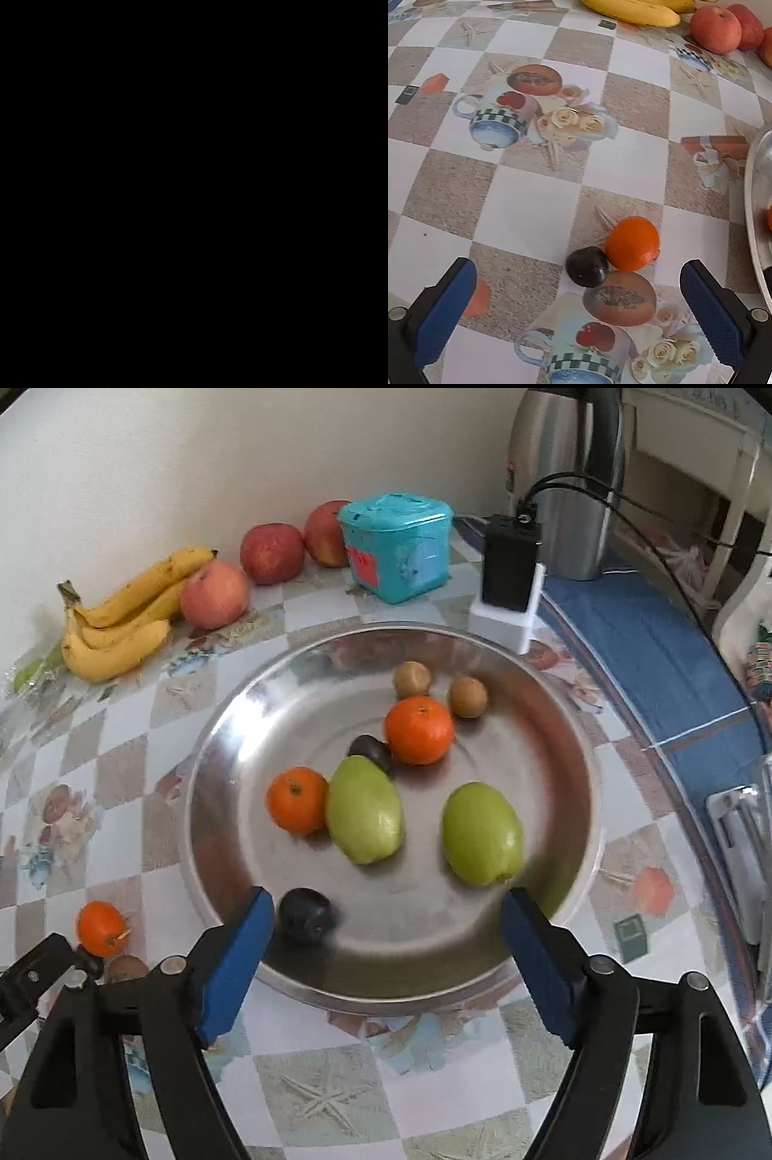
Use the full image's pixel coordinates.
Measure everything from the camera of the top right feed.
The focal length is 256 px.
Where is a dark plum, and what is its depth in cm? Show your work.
Pixel: (586, 266)
Edge pixels: (569, 277), (607, 258)
Span in the image = sqrt((607 - 569)**2 + (277 - 258)**2) = 42 px
Real span ~ 2.7 cm
Distance = focal length * real span / span in the image = 256 * 2.7 / 42 = 16.5 cm
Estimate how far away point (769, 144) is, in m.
0.210
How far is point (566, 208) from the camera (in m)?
0.185
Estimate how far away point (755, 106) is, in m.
0.251
